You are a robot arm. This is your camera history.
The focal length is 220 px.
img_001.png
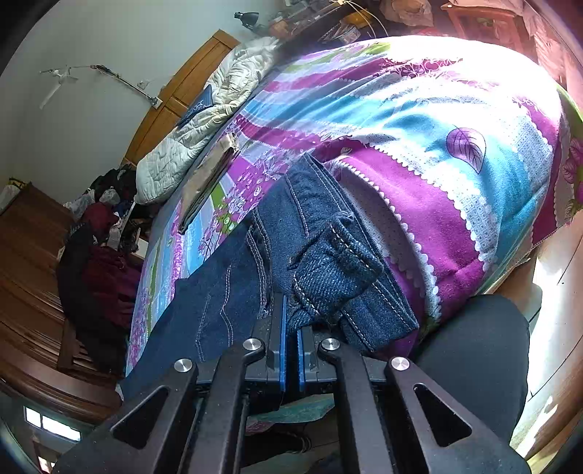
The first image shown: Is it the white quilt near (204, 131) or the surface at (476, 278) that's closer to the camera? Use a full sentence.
Comparing the white quilt near (204, 131) and the surface at (476, 278), the smaller distance from the camera belongs to the surface at (476, 278).
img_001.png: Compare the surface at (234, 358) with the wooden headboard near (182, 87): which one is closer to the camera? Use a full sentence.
Weighing the surface at (234, 358) against the wooden headboard near (182, 87) for camera distance, the nearer is the surface at (234, 358).
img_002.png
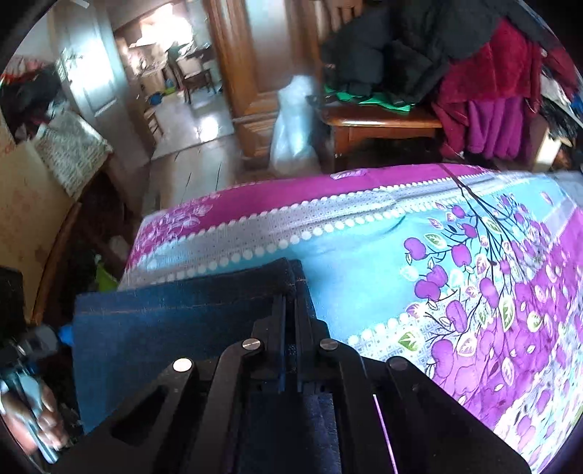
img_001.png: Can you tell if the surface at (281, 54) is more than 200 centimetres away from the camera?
Nope.
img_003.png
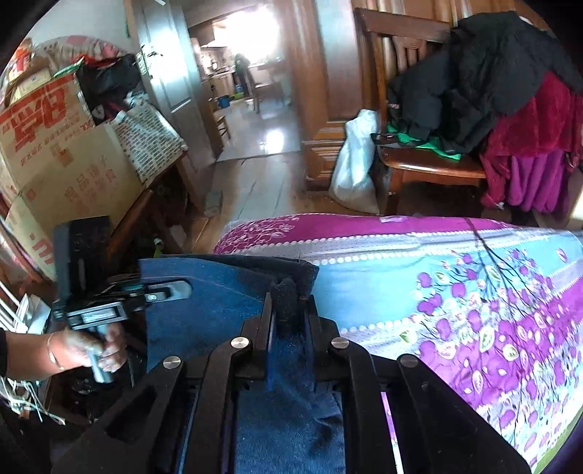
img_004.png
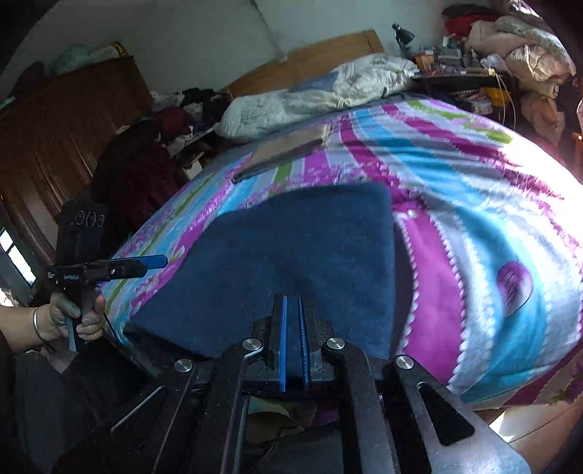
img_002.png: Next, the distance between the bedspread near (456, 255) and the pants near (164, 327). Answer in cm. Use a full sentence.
The bedspread near (456, 255) and the pants near (164, 327) are 23.8 centimetres apart.
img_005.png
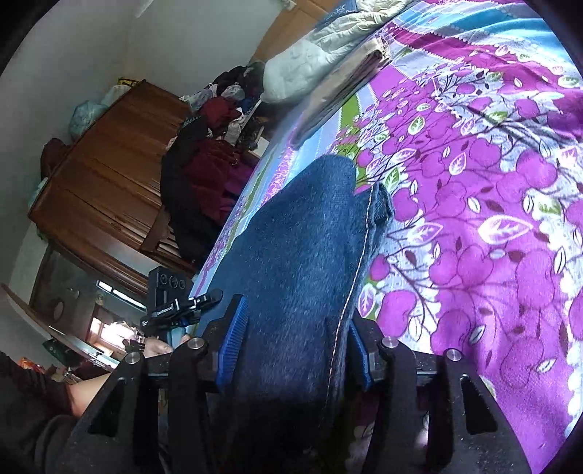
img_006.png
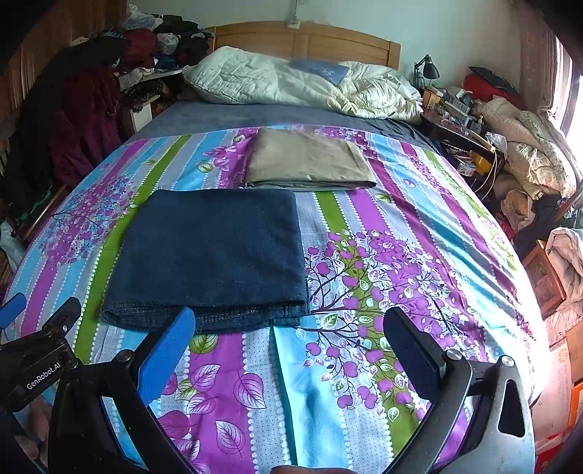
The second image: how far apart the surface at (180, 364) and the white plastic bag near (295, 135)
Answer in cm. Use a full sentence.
Measured in 3D, the distance from the surface at (180, 364) to the white plastic bag near (295, 135) is 100.8 centimetres.
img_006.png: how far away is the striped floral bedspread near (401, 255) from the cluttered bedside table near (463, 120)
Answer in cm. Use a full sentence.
As the crow flies, the cluttered bedside table near (463, 120) to the striped floral bedspread near (401, 255) is 152.4 centimetres.
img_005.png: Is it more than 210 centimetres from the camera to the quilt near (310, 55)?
Nope.
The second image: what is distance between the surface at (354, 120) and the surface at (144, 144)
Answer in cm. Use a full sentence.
A string stretched from the surface at (354, 120) to the surface at (144, 144) would measure 186.2 centimetres.
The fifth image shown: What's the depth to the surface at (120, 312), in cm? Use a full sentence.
The surface at (120, 312) lies at roughly 389.7 centimetres from the camera.
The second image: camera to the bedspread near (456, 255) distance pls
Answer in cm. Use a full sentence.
The camera is separated from the bedspread near (456, 255) by 15.2 centimetres.
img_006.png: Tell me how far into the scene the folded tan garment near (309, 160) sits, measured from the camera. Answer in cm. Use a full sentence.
The distance from the camera to the folded tan garment near (309, 160) comes out to 57.9 centimetres.
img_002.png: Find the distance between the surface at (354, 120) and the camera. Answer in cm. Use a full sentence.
Relative to the camera, the surface at (354, 120) sits at a depth of 51.4 centimetres.
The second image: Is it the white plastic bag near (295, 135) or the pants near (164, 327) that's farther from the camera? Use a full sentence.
When the white plastic bag near (295, 135) and the pants near (164, 327) are compared by camera distance, the farther is the white plastic bag.
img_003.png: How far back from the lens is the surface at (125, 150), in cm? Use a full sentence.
Along the camera's viewing axis, the surface at (125, 150) is 74.7 centimetres out.
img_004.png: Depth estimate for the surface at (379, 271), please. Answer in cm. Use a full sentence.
Along the camera's viewing axis, the surface at (379, 271) is 17.9 centimetres out.
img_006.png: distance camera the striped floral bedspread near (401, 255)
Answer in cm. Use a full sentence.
The striped floral bedspread near (401, 255) lies at roughly 40.5 centimetres from the camera.
